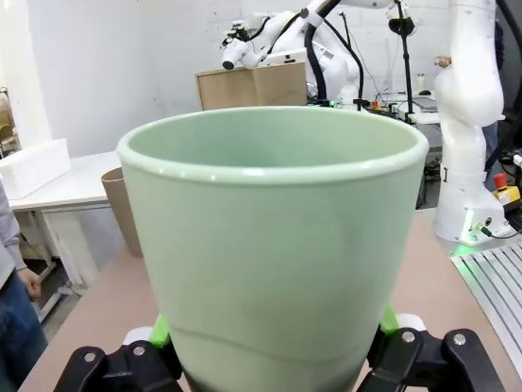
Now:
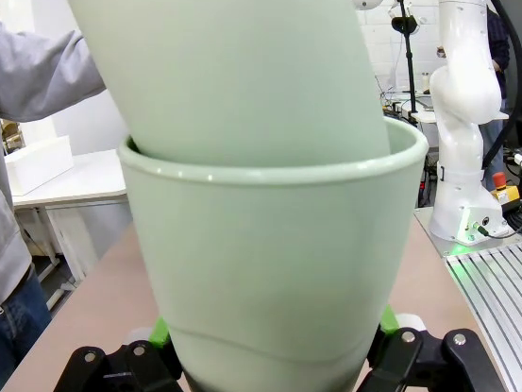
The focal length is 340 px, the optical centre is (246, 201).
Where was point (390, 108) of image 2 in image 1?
[386, 109]
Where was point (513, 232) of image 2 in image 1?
[515, 233]
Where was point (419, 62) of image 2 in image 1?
[415, 64]
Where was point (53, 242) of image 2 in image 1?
[49, 245]
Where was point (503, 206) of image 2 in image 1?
[505, 206]
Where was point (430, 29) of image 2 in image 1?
[426, 31]
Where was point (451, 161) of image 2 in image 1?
[454, 163]
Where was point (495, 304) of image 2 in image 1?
[500, 303]
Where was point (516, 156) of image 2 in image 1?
[515, 157]
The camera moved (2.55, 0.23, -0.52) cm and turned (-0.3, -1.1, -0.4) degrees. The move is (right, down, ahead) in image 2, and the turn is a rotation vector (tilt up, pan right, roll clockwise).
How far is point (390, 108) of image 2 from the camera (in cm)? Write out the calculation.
Same point in image 1: (386, 109)
Lens distortion: too large to triangulate
Depth ≈ 216.9 cm
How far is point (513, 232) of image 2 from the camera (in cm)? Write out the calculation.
Same point in image 1: (515, 233)
Lens distortion: too large to triangulate
Depth ≈ 66.4 cm
